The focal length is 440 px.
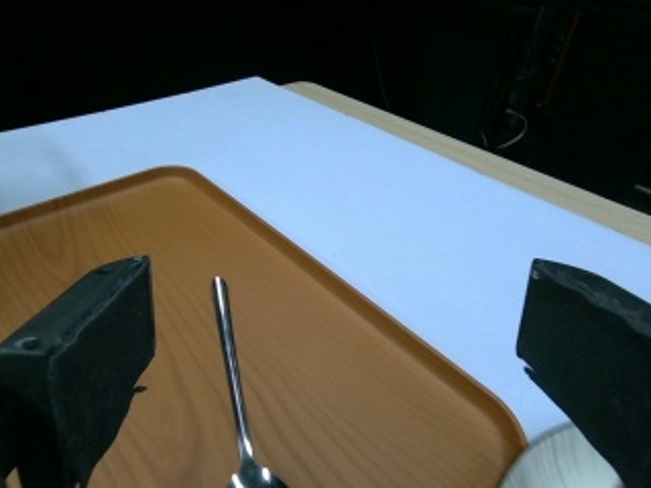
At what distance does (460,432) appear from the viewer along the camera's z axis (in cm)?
22.9

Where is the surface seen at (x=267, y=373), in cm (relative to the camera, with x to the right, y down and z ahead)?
(-3.3, 7.4, 25.0)

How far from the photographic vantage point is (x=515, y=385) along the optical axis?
0.259 m

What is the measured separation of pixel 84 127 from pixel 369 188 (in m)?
0.358

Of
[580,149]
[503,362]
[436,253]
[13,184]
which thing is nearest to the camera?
[503,362]

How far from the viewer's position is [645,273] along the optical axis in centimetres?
34.7

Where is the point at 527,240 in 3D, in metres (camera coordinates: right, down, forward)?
(0.164, -0.002, 0.373)

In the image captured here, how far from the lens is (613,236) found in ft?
1.260

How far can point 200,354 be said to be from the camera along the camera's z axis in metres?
0.257

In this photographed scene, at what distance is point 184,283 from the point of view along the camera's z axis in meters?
0.305

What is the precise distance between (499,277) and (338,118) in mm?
313

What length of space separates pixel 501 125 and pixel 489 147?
15.5 centimetres

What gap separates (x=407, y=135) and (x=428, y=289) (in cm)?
30.9

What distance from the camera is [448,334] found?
28.6cm

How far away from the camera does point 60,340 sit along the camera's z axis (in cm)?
5.7

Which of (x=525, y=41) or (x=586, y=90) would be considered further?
(x=525, y=41)

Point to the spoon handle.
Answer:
[230,377]

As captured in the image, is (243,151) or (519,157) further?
(519,157)
